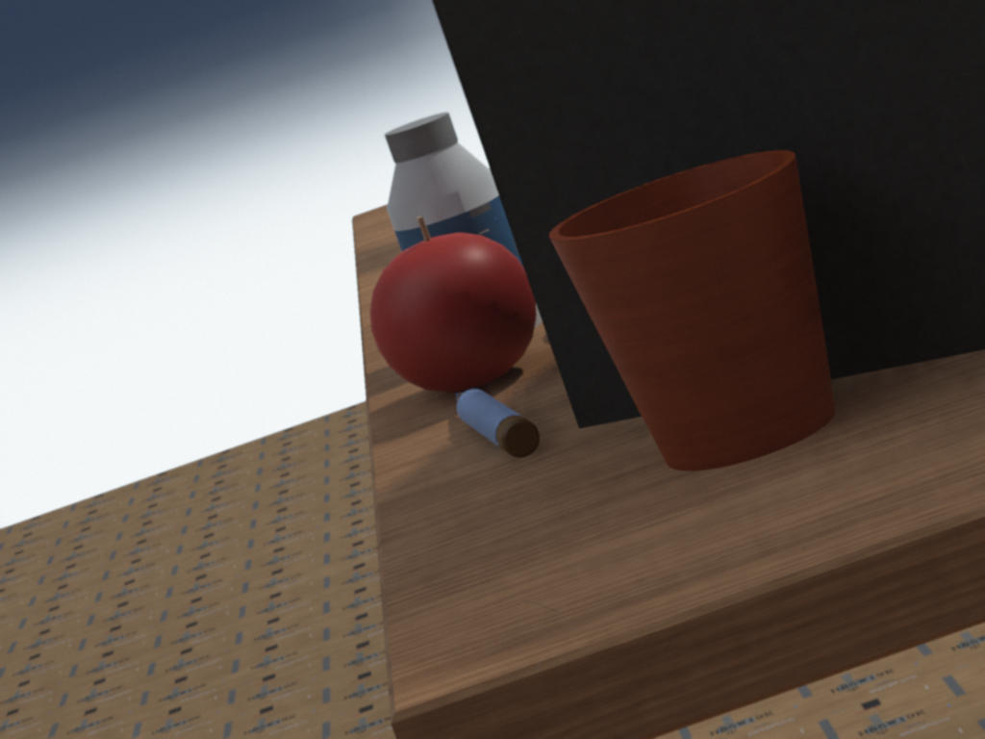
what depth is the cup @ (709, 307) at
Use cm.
72 cm.
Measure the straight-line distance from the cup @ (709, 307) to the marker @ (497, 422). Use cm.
15 cm.
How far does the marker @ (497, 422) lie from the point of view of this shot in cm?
84 cm.
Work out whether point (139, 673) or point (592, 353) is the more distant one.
Point (139, 673).
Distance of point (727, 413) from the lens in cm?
73 cm.
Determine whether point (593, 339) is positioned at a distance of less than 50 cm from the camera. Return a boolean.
False
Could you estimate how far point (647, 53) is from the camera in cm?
79 cm.
